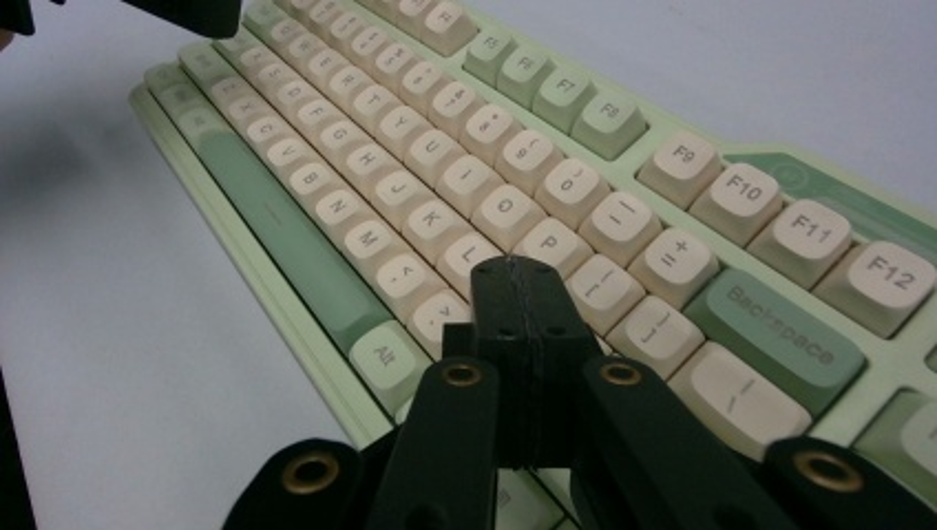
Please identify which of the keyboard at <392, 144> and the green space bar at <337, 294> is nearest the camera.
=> The green space bar.
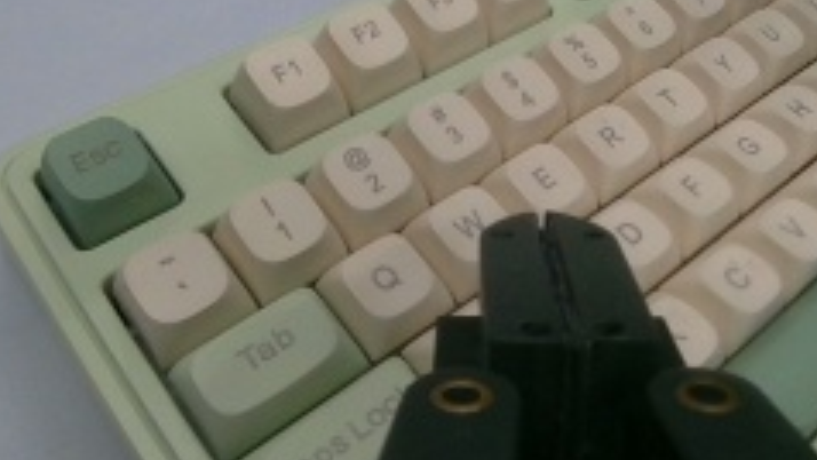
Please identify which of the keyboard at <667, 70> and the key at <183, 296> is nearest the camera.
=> The key.
